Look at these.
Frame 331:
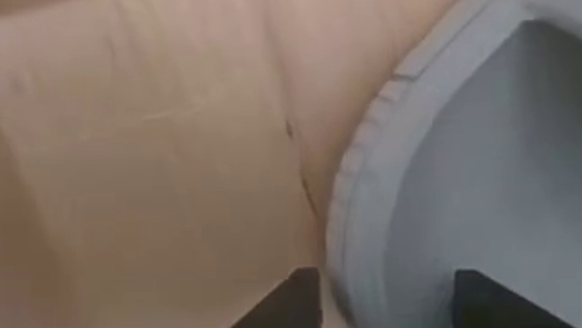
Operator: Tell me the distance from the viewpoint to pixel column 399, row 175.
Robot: Pixel column 399, row 175 lies at roughly 10.1 centimetres from the camera.
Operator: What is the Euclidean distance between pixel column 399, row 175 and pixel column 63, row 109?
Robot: The distance separating pixel column 399, row 175 and pixel column 63, row 109 is roughly 5.6 centimetres.
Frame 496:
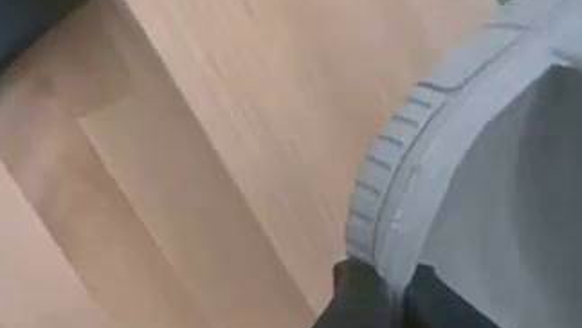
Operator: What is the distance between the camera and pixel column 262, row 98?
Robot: The depth of pixel column 262, row 98 is 26.0 centimetres.
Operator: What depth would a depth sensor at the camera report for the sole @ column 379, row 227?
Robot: The sole @ column 379, row 227 has a depth from the camera of 10.0 centimetres.
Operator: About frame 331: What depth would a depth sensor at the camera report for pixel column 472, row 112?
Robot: Pixel column 472, row 112 is at a depth of 10.5 centimetres.
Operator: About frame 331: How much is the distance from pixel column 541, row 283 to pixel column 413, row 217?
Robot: Between pixel column 541, row 283 and pixel column 413, row 217, the distance is 3.4 centimetres.
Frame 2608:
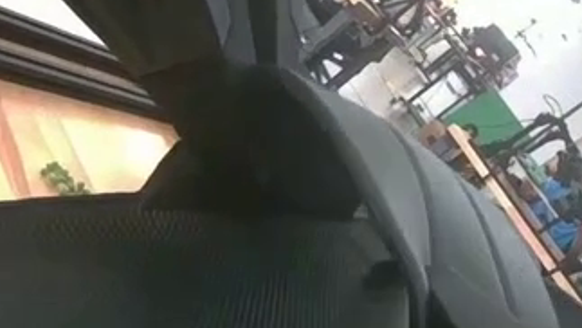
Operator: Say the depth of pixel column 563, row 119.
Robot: Looking through the camera, pixel column 563, row 119 is about 331.2 centimetres away.
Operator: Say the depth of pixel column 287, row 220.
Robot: Pixel column 287, row 220 lies at roughly 14.8 centimetres from the camera.
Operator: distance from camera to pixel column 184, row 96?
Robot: The scene depth at pixel column 184, row 96 is 13.3 centimetres.
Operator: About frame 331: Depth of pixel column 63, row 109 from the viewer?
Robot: The distance from the camera to pixel column 63, row 109 is 9.8 centimetres.
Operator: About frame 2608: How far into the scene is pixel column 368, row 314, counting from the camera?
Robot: The scene depth at pixel column 368, row 314 is 8.0 centimetres.
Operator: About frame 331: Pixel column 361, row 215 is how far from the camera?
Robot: The camera sees pixel column 361, row 215 at a depth of 10.2 centimetres.
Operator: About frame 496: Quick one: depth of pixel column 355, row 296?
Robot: The depth of pixel column 355, row 296 is 8.7 centimetres.
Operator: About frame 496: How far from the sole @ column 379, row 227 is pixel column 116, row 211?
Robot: As the crow flies, pixel column 116, row 211 to the sole @ column 379, row 227 is 29.5 centimetres.
